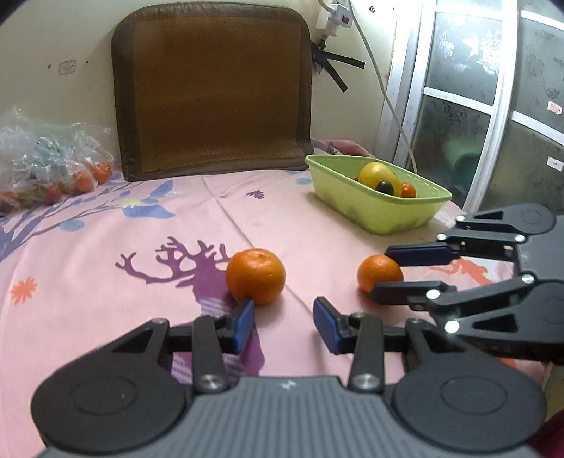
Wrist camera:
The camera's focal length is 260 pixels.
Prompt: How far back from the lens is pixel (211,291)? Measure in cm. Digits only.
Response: 17.5

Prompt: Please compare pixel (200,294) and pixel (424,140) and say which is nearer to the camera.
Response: pixel (200,294)

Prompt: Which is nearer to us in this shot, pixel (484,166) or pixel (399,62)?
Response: pixel (484,166)

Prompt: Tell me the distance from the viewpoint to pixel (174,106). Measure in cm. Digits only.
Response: 36.8

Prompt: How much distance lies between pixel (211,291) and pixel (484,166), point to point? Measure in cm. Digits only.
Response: 56.5

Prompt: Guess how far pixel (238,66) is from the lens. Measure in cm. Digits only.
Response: 37.9

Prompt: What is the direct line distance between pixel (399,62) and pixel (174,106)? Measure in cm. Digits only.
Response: 56.6

